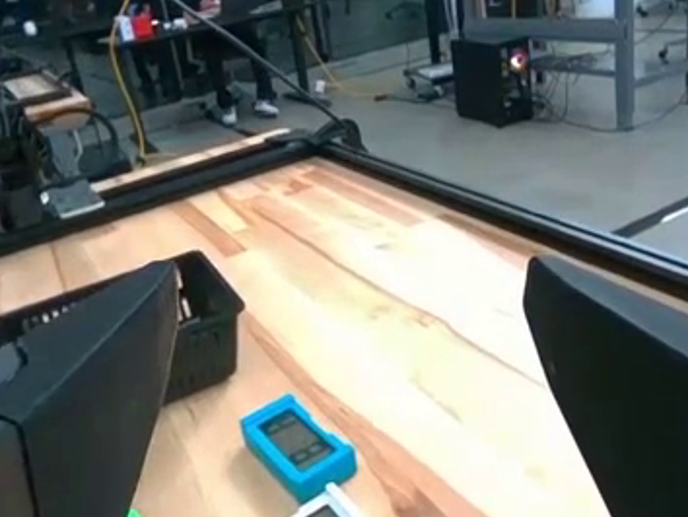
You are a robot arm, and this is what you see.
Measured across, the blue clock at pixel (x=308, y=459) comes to 35 mm.
